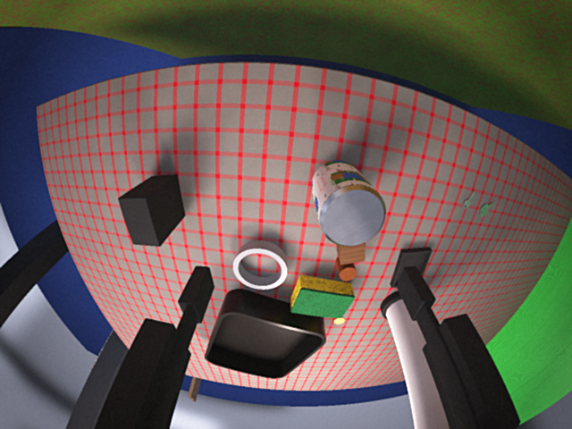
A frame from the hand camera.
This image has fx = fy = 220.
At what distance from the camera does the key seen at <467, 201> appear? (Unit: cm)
32.2 centimetres.
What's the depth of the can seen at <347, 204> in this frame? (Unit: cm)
21.6 centimetres.
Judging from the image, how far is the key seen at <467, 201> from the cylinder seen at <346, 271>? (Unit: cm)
27.1 centimetres.
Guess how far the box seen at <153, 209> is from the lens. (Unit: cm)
25.4 centimetres.
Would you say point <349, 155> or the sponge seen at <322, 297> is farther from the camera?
The sponge seen at <322, 297>.
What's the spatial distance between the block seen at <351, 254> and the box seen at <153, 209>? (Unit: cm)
29.2 centimetres.
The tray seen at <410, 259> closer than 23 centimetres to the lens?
No.
